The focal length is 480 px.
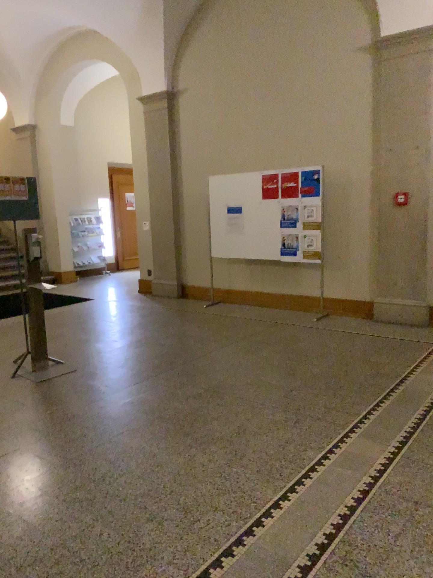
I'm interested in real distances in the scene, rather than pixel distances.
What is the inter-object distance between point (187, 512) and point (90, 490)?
0.56 m

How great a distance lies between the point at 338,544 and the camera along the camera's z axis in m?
2.07

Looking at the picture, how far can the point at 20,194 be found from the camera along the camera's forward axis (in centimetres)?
450

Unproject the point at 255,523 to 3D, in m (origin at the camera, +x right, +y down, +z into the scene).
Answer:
(0.18, 1.12, 2.22)

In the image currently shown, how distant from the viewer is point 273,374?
163 inches

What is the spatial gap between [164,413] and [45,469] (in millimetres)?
949

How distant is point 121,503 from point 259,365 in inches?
86.3

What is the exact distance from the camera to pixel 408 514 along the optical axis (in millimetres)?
2248

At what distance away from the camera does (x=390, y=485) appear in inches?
97.3

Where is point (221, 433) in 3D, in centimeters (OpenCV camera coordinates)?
(4, 98, 313)

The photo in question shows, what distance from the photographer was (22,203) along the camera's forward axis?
4.52m

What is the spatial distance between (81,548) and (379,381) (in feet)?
8.61

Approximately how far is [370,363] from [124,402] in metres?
2.17

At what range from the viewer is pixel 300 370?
13.9 feet

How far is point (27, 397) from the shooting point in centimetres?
385

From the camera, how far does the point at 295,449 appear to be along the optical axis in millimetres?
2875

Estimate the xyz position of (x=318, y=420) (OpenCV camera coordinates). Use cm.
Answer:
(70, 93, 326)

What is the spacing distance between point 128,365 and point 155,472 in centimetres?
191
